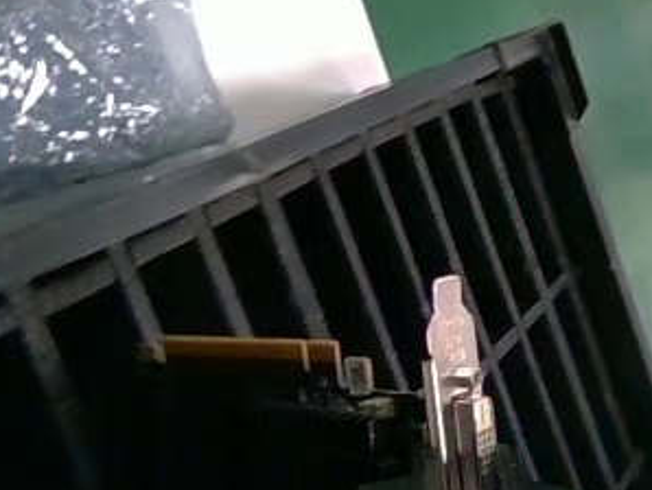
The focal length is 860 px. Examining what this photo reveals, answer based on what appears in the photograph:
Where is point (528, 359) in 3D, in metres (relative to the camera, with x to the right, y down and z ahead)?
(0.121, 0.068, 0.510)

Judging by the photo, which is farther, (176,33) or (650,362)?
(650,362)

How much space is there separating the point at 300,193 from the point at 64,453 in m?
0.155

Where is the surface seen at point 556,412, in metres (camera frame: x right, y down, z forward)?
(0.148, 0.107, 0.549)

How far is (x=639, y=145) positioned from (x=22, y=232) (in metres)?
3.092

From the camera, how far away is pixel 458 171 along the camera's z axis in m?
0.494

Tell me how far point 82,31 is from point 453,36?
1.871 m

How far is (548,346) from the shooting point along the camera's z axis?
0.540 meters

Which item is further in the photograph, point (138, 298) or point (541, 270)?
point (541, 270)

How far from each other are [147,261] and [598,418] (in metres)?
0.355

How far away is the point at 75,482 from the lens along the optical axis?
12.12 inches

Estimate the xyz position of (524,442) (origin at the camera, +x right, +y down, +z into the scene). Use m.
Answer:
(0.117, 0.116, 0.507)

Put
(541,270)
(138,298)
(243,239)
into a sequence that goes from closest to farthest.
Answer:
(138,298) < (243,239) < (541,270)

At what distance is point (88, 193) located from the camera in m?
0.441

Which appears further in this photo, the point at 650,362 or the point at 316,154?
the point at 650,362

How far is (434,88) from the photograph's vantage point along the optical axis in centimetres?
45.8

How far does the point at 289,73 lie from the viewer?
58.2 centimetres

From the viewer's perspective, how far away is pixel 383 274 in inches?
17.49

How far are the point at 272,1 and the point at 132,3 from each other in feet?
0.461

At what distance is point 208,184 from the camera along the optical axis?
1.047 ft

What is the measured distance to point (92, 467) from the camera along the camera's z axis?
0.309 meters

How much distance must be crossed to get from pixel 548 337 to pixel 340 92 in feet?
0.749

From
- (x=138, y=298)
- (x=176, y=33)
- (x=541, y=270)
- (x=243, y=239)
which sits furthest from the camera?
(x=541, y=270)
